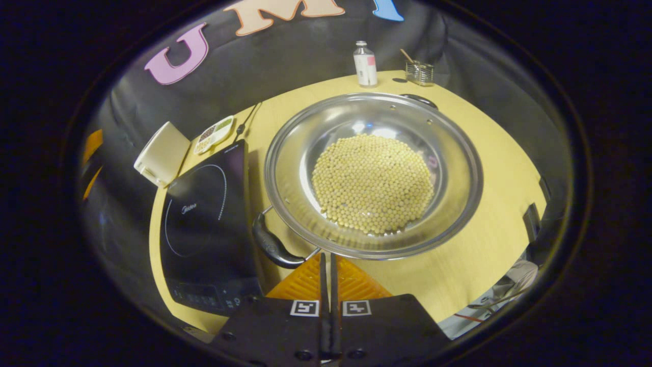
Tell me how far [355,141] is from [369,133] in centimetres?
3.2

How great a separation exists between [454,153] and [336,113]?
19.9 centimetres

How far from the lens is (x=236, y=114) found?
1.610 ft

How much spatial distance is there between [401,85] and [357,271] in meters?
0.578

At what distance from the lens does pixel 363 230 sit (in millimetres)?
189

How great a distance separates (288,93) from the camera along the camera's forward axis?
19.18 inches

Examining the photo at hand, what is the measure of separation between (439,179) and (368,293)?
194 mm

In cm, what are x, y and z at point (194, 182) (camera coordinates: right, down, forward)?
(-26.3, -1.2, 25.0)

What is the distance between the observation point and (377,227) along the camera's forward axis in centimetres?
18.8

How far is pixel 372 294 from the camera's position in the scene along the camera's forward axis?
7.9 centimetres

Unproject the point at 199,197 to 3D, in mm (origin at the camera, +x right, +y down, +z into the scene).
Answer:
(-224, 19, 225)

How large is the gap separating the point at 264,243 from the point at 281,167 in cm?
11.4

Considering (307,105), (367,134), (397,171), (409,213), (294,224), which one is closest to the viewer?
(294,224)

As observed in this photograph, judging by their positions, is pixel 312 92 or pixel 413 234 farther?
pixel 312 92

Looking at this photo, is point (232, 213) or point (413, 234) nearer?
point (413, 234)

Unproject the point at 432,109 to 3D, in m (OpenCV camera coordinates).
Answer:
(0.165, -0.138, 0.189)

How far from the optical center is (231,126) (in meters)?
0.415

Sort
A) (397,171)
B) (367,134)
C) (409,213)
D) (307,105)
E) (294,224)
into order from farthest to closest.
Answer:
(307,105)
(367,134)
(397,171)
(409,213)
(294,224)

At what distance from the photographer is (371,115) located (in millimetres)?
249

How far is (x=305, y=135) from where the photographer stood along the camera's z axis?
24.8 cm

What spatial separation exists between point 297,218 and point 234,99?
1.860 feet

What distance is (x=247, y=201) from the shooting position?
209 mm

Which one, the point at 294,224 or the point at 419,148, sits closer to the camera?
the point at 294,224
